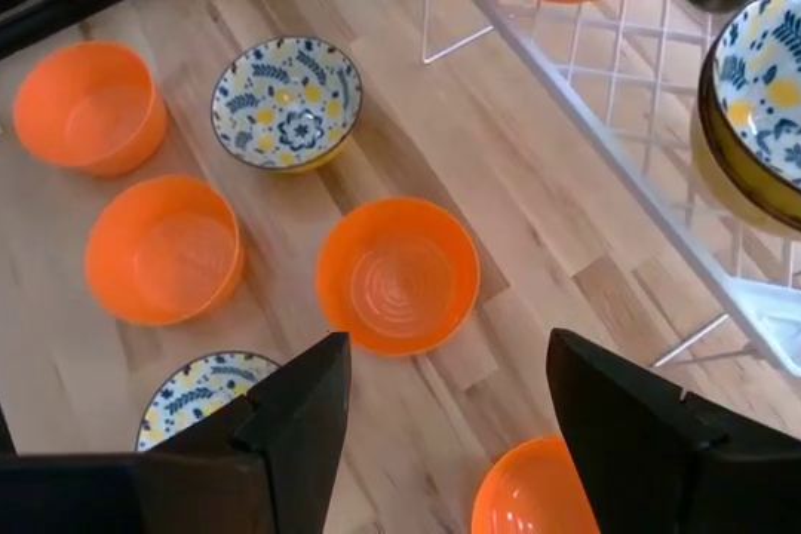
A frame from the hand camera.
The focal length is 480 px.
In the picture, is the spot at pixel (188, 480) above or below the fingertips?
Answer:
The spot at pixel (188, 480) appears below the fingertips in the picture.
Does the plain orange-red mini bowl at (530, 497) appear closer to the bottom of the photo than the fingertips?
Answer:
Yes.
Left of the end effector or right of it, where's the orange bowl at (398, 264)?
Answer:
It's left for the orange bowl at (398, 264).
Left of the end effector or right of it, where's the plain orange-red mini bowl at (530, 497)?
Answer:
It's right for the plain orange-red mini bowl at (530, 497).
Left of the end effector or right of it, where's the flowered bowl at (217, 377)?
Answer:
It's left for the flowered bowl at (217, 377).
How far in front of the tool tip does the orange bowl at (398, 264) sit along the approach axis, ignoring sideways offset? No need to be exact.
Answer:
28cm along the approach axis.
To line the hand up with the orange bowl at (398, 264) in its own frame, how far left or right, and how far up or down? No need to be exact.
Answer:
Aligning the claw with the orange bowl at (398, 264) in the end effector's frame takes 2cm to the left and 8cm down.
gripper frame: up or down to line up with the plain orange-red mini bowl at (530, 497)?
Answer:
For pointing at the plain orange-red mini bowl at (530, 497), the required vertical shift in the gripper's frame is down.
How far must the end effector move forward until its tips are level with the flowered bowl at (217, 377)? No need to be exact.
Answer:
Around 21cm to go.
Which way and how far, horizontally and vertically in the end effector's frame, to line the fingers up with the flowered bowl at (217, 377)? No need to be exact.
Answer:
To line the gripper up with the flowered bowl at (217, 377) in its own frame, it should move 15cm to the left and 14cm down.
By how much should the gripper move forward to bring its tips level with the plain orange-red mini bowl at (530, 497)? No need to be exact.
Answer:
Around 17cm to go.
